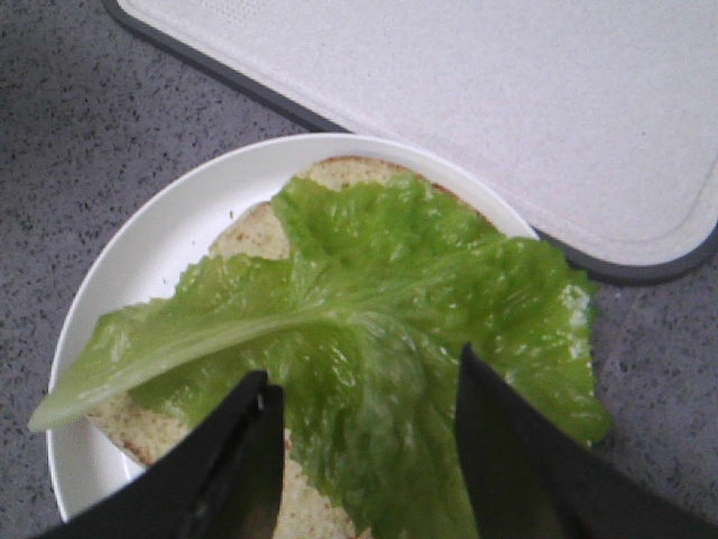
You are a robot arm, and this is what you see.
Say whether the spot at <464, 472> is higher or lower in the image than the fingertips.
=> lower
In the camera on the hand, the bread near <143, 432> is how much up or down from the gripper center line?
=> 0.048 metres down
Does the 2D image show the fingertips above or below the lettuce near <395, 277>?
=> below
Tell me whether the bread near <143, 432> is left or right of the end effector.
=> left
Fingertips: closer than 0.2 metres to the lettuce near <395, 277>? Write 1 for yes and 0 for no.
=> 1
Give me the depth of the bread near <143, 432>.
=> 0.184 metres
